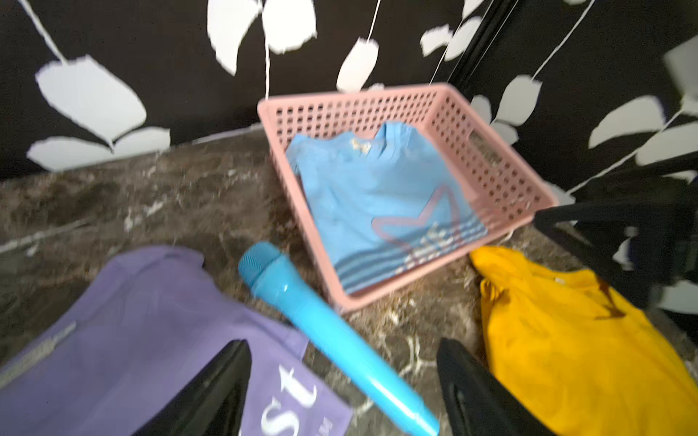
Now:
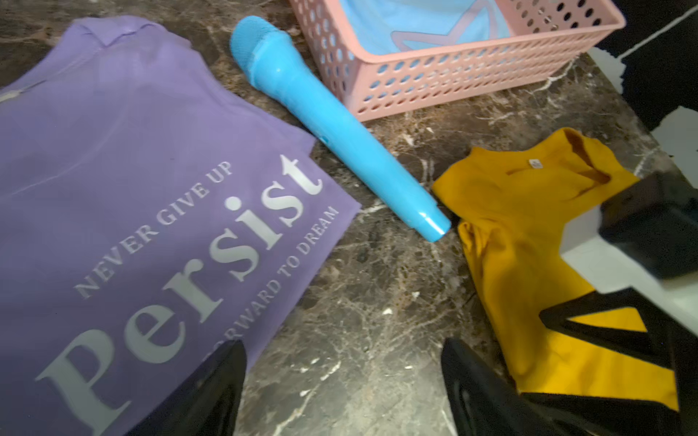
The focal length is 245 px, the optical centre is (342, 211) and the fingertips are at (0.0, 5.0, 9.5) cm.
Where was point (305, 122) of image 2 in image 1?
[301, 330]
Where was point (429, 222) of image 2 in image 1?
[420, 424]
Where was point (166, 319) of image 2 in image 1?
out of view
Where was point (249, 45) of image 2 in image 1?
[255, 274]
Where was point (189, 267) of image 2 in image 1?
out of view
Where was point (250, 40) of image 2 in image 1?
[256, 269]
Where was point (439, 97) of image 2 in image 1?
[417, 272]
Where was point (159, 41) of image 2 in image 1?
[178, 269]
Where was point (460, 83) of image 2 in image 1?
[434, 258]
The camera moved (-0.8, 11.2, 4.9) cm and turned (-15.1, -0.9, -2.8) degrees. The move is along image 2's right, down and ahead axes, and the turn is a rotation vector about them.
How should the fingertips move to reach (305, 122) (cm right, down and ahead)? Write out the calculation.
In image 1: (301, 330)
Lens distortion: small, but non-square pixels can throw off triangulation
Estimated depth: about 20.9 cm
Right of the camera: about -3.2 cm
Down from the camera: about -7.2 cm
From the fingertips = (right, down, depth) - fingertips = (-3.2, -7.2, 20.9) - (0.0, 5.0, 9.5) = (-3.2, -12.2, 11.4) cm
If I closed now, would that point be between the fingertips? no
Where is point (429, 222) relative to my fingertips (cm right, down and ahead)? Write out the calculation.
In image 1: (420, 424)
Lens distortion: small, but non-square pixels can throw off triangulation
Estimated depth: about 20.5 cm
Right of the camera = (x - centre x) * depth / focal length = (429 - 342) * 20.5 / 245 = 7.3 cm
Down from the camera = (y - centre y) * depth / focal length = (222 - 211) * 20.5 / 245 = 0.9 cm
From the fingertips = (right, down, depth) - fingertips = (7.3, 0.9, 20.5) - (0.0, 5.0, 9.5) = (7.3, -4.1, 11.0) cm
If I closed now, would that point be between the fingertips? no
